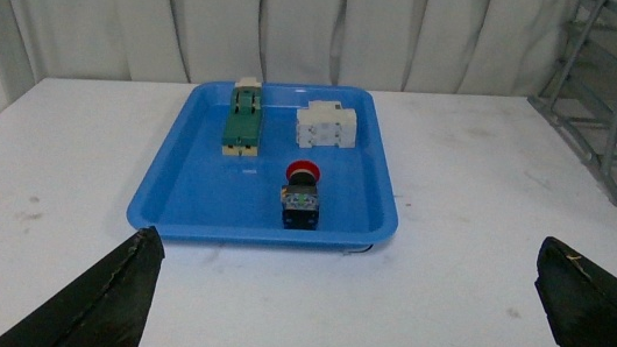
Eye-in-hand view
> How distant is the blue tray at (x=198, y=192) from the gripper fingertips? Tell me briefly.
Something like 442 mm.
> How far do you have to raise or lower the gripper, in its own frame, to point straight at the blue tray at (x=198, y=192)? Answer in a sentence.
Go 249 mm down.
